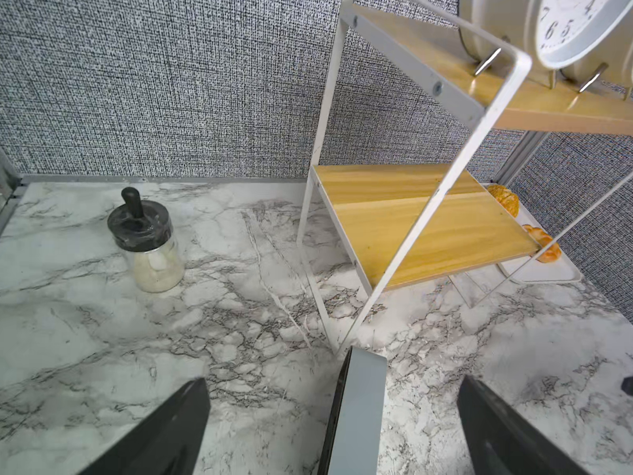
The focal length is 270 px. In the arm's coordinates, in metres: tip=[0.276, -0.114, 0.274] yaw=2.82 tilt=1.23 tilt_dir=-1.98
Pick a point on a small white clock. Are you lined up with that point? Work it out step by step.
Small white clock: at (556, 30)
Spot straight below the gripper: (269, 467)
Offset right in the picture ≈ 0.132 m
Offset up in the picture ≈ 0.189 m
Picture right, in the arm's axes = (cos(yaw), sin(yaw)) = (cos(2.82), sin(2.82)) = (-0.949, 0.316)
Picture up, in the arm's axes = (-sin(yaw), cos(yaw)) = (-0.316, -0.949)
Move = offset right × picture right + offset up × picture up = 0.132 × (-0.949, 0.316) + 0.189 × (-0.316, -0.949) = (-0.185, -0.138) m
Target = tip + move = (0.276, -0.114) + (-0.185, -0.138) = (0.091, -0.252) m
Distance to move = √((-0.185)² + (-0.138)²) = 0.231 m
Lined up (within 0.02 m)? 0.231 ≥ 0.02, so no
